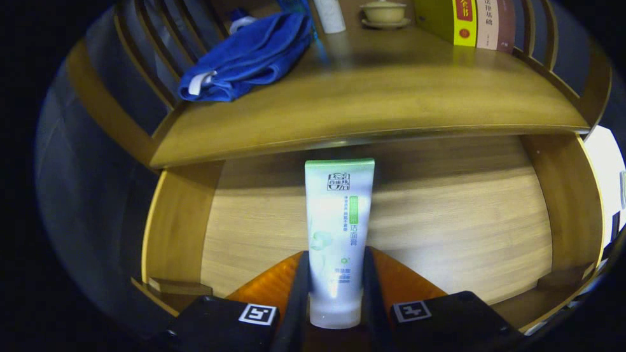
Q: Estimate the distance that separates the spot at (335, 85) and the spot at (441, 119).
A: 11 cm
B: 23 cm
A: A
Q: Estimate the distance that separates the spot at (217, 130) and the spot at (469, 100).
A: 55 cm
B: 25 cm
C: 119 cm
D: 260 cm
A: B
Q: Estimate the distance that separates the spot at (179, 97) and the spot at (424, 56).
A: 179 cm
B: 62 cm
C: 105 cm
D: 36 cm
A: D
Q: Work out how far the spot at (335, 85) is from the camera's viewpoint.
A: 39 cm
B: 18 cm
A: B
